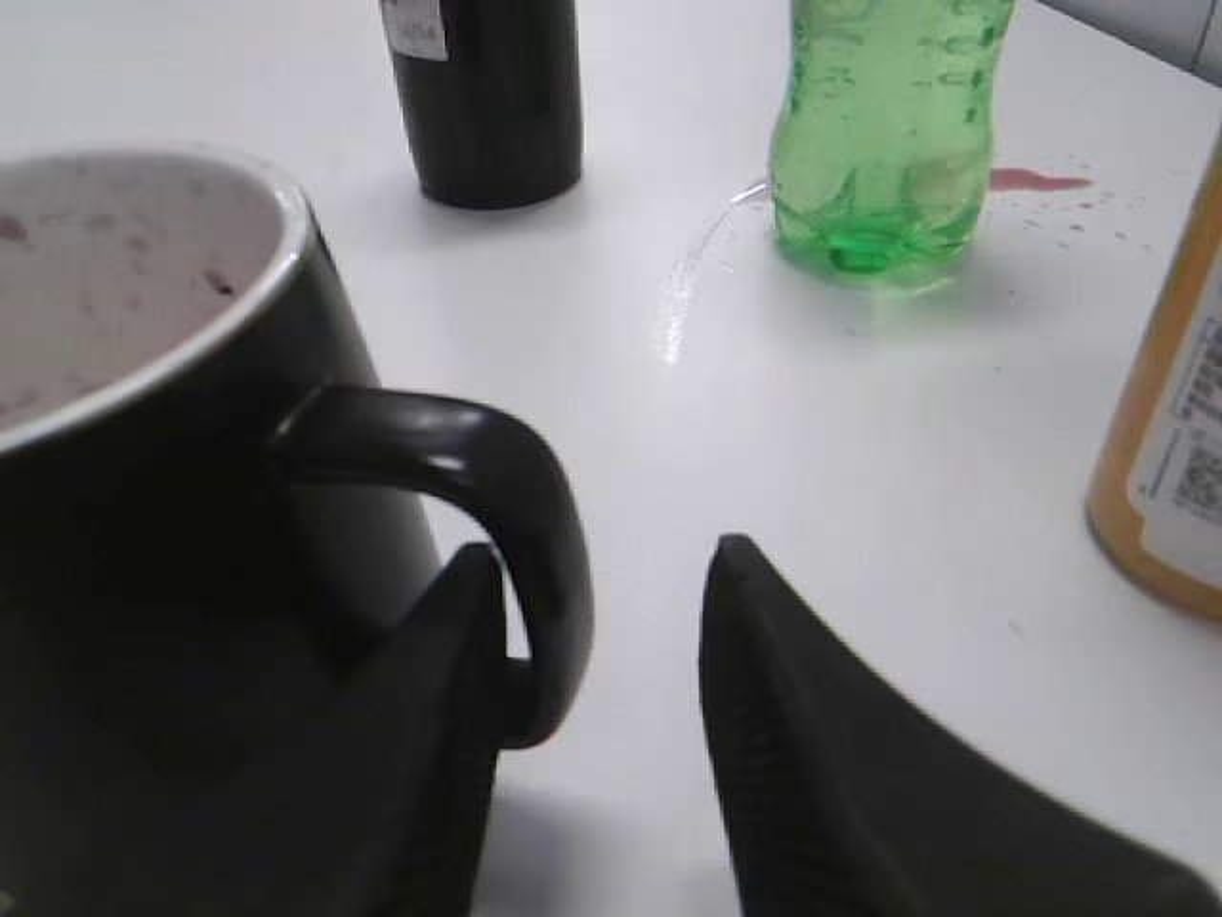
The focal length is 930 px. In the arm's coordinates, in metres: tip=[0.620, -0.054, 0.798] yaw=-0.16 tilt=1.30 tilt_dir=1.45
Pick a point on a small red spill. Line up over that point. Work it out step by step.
Small red spill: at (1039, 182)
Spot straight below the gripper: (605, 620)
Offset right in the picture ~ 0.130 m
Offset up in the picture ~ 0.190 m
Picture right, in the arm's axes = (cos(yaw), sin(yaw)) = (cos(-0.16), sin(-0.16)) = (0.987, -0.159)
Picture up, in the arm's axes = (-sin(yaw), cos(yaw)) = (0.159, 0.987)
Move = offset right * picture right + offset up * picture up = 0.130 * (0.987, -0.159) + 0.190 * (0.159, 0.987) = (0.159, 0.167) m
Goal = tip + move = (0.620, -0.054) + (0.159, 0.167) = (0.779, 0.113) m
Distance to move = sqrt(0.159**2 + 0.167**2) = 0.231 m
Already lined up (within 0.02 m)? 0.231 >= 0.02, so no
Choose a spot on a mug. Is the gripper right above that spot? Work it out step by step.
Mug: at (155, 438)
Spot straight below the gripper: (605, 620)
Offset right in the picture ~ -0.040 m
Offset up in the picture ~ -0.005 m, after correcting for the viewing angle (in raw pixels, the point is above the landing spot)
Picture right, in the arm's axes = (cos(yaw), sin(yaw)) = (cos(-0.16), sin(-0.16)) = (0.987, -0.159)
Picture up, in the arm's axes = (-sin(yaw), cos(yaw)) = (0.159, 0.987)
Move = offset right * picture right + offset up * picture up = -0.040 * (0.987, -0.159) + (-0.005) * (0.159, 0.987) = (-0.040, 0.001) m
Goal = tip + move = (0.620, -0.054) + (-0.040, 0.001) = (0.580, -0.053) m
Distance to move = sqrt((-0.040)**2 + 0.001**2) = 0.040 m
Lined up (within 0.02 m)? 0.040 >= 0.02, so no
